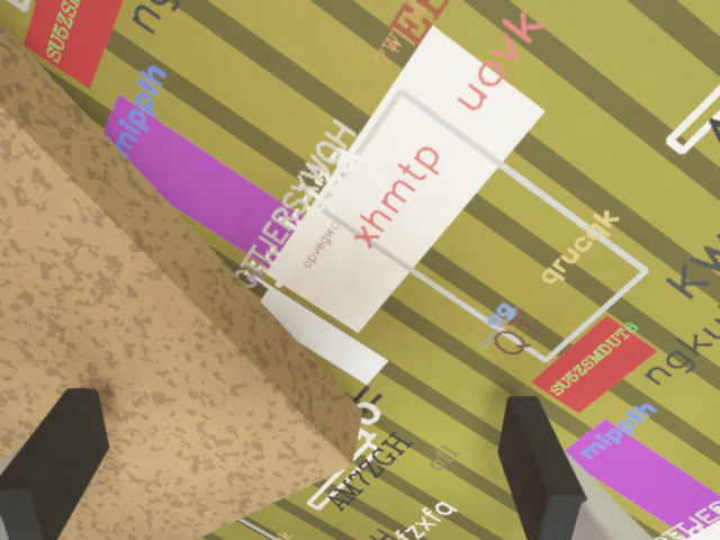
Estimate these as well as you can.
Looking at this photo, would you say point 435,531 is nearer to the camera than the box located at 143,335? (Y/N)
N
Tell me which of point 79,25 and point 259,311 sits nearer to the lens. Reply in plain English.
Of point 79,25 and point 259,311, the shallower in depth is point 79,25.
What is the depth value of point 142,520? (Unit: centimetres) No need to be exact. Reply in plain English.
Relative to the camera, point 142,520 sits at a depth of 18 cm.
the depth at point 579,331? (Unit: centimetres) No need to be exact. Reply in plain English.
Point 579,331 appears at a camera distance of 15 cm.
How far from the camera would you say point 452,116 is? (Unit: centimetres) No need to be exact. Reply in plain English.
Point 452,116 appears at a camera distance of 13 cm.
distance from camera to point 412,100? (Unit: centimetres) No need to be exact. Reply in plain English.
The depth at point 412,100 is 13 cm.
